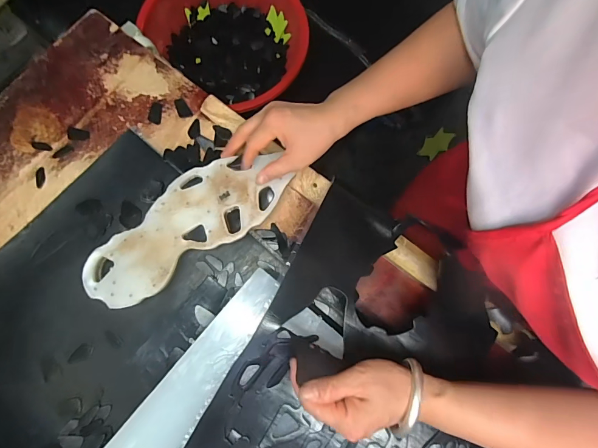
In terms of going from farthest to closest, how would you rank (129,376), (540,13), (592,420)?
(129,376), (592,420), (540,13)

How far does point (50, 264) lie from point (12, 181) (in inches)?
4.99

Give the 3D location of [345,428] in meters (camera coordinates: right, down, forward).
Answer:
(0.039, 0.173, 0.298)

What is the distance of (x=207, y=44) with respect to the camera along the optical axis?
35.28 inches

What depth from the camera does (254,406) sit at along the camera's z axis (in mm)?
362

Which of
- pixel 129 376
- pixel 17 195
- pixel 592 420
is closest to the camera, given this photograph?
pixel 592 420

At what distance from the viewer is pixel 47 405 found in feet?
1.315

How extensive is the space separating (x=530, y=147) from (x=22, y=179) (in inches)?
21.89

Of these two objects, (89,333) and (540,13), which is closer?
(540,13)

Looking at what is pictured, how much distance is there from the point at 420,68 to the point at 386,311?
281 millimetres

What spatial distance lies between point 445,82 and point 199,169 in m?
0.302

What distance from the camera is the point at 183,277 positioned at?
430 millimetres

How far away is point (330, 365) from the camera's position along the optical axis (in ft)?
1.118

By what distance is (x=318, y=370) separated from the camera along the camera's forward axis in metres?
0.338

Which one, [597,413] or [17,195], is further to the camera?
[17,195]

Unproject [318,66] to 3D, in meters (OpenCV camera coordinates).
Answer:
(0.055, -0.456, 1.022)

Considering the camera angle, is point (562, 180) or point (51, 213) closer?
point (562, 180)

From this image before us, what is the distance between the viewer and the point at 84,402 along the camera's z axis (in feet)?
1.327

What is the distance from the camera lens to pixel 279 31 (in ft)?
2.994

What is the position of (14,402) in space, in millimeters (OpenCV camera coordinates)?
(-321, 201, 398)

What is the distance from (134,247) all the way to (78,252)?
0.082 meters

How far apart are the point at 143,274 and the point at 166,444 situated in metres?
0.177

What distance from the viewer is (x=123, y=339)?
42.1 cm
